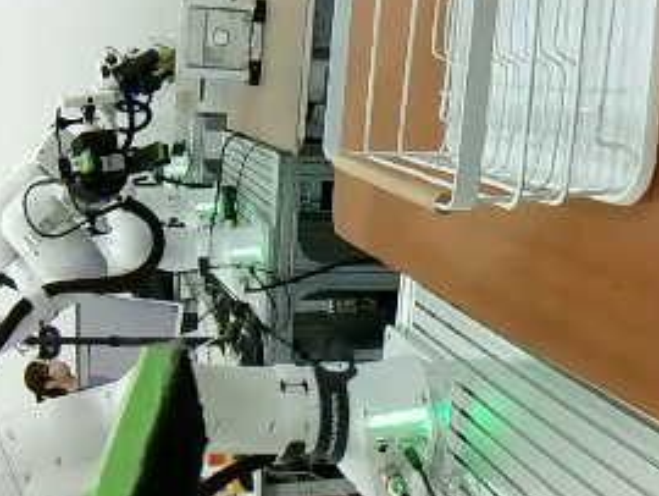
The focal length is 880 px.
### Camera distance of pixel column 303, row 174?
2.28 meters

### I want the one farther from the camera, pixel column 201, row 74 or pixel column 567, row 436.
pixel column 201, row 74

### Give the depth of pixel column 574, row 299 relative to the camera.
0.65 meters

